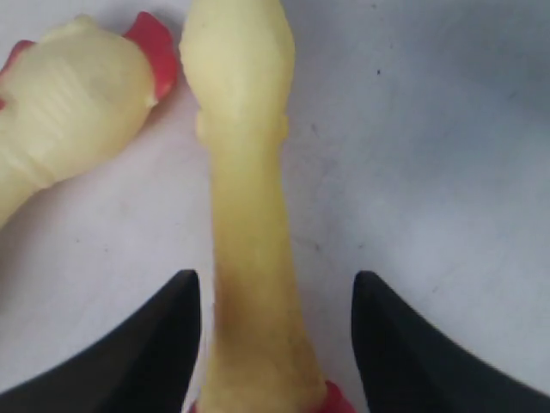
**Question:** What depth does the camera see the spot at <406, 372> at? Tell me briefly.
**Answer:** About 0.078 metres.

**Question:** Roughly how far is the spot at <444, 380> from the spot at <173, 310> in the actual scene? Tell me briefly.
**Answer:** 0.055 metres or so.

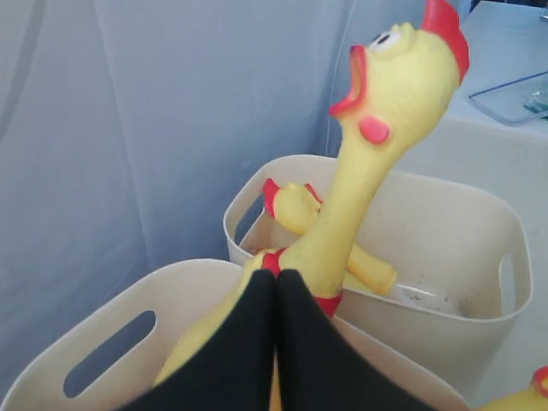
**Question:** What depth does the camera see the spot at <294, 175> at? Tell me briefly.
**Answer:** About 0.465 metres.

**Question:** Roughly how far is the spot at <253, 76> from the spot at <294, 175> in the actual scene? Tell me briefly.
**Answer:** 0.233 metres or so.

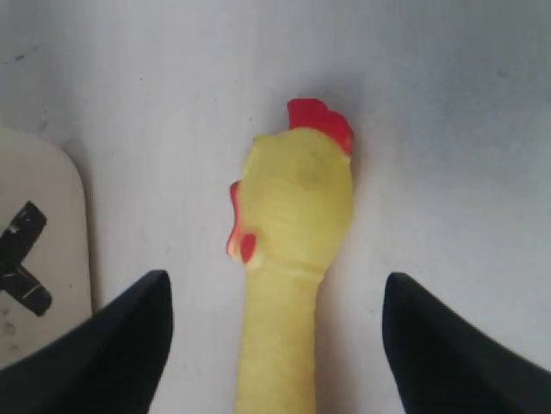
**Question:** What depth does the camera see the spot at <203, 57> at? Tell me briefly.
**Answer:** About 0.213 metres.

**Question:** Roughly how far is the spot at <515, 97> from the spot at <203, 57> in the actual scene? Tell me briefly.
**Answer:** 0.139 metres or so.

